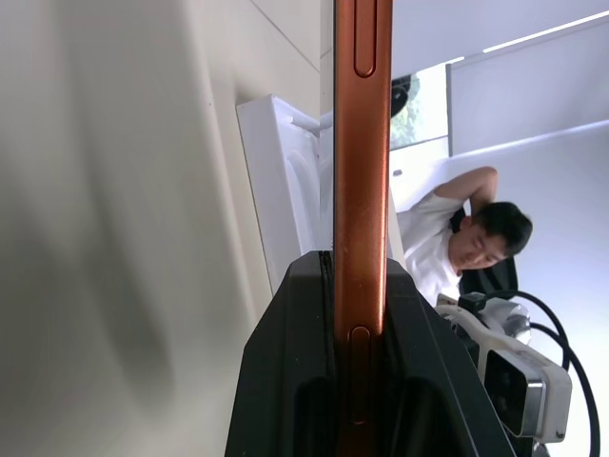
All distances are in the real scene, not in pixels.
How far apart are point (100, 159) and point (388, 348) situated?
115 millimetres

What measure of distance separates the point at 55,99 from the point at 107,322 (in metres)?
0.072

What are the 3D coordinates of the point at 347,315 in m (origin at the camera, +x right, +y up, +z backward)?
(0.007, -0.014, -0.063)

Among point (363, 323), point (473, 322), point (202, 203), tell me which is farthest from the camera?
point (473, 322)

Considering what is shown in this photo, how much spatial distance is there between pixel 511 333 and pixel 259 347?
0.286 meters

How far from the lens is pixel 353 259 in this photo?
0.204 ft

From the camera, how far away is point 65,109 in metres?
0.118

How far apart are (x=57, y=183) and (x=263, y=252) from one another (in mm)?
133

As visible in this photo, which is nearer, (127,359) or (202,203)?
(127,359)

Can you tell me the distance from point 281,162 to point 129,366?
0.146 meters

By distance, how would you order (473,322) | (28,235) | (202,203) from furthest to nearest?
(473,322)
(202,203)
(28,235)

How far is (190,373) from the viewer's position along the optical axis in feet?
0.490

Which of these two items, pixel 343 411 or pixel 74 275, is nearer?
pixel 343 411

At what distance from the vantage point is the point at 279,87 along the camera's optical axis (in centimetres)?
31.5

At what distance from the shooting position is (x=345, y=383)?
0.064m

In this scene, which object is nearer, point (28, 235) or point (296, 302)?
point (296, 302)

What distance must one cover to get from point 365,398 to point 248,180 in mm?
183

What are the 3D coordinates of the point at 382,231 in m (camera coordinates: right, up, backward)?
(0.013, 0.000, -0.062)

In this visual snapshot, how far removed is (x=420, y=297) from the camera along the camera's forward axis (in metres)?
0.075

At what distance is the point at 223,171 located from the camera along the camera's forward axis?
0.204 metres

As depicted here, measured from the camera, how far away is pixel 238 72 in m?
0.245

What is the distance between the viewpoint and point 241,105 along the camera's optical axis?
9.15 inches

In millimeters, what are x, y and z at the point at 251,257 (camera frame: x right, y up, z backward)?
(-31, -16, -217)
